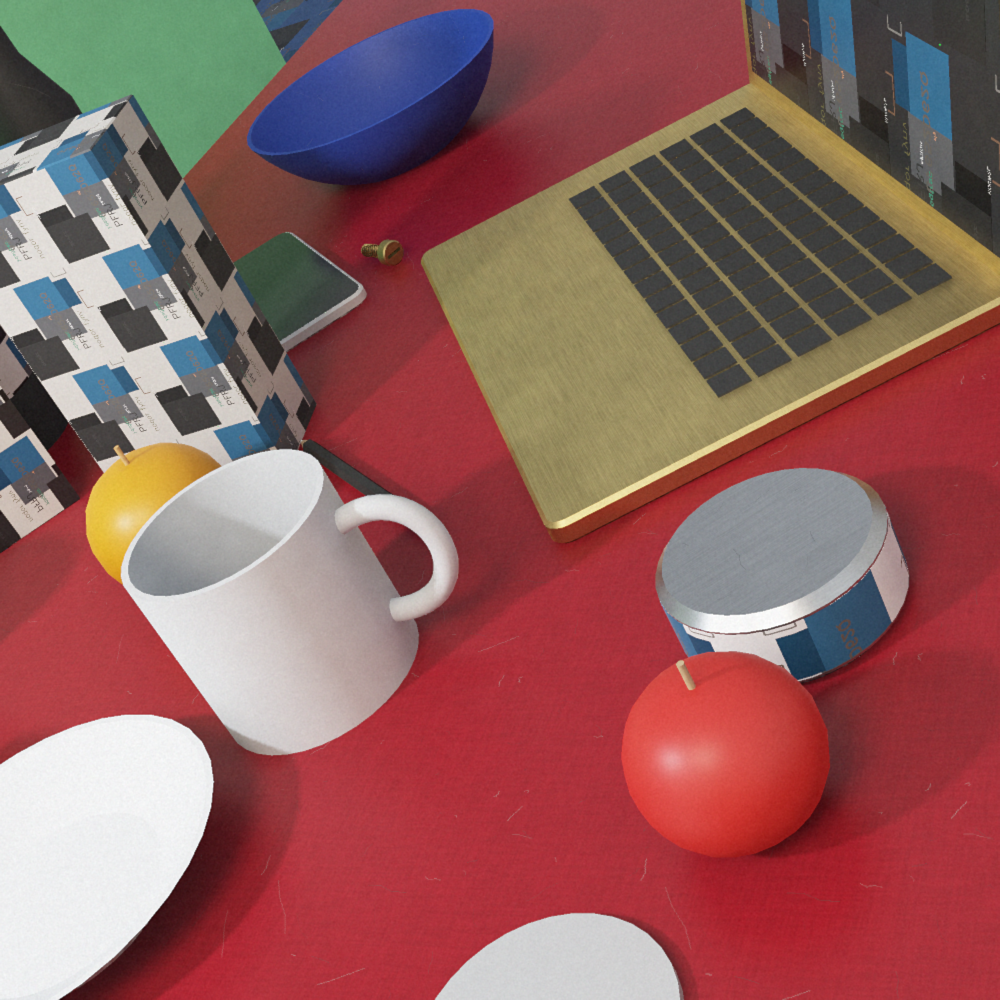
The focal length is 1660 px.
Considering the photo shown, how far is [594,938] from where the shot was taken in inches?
20.29

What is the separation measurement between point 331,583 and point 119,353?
244 mm

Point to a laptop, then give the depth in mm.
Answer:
(742,257), 797 mm

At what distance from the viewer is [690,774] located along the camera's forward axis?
0.489m

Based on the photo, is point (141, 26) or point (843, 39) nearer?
point (843, 39)

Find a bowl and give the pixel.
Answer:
(377, 94)

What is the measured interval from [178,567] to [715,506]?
0.228 meters

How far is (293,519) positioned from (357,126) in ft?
1.843

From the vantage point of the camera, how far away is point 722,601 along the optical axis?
566 mm

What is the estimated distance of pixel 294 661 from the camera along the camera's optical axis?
25.08 inches

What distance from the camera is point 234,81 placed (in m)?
1.882

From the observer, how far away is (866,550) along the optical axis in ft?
1.829

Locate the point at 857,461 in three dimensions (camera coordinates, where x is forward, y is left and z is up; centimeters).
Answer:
(65.5, -14.1, 1.5)

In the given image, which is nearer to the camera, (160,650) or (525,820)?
(525,820)

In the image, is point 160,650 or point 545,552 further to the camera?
point 160,650

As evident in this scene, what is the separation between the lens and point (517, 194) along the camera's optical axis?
1.004 m

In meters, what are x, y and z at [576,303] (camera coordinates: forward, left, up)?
(0.834, -0.038, 0.099)

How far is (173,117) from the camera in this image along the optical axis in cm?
178.7

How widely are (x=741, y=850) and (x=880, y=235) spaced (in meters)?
0.357
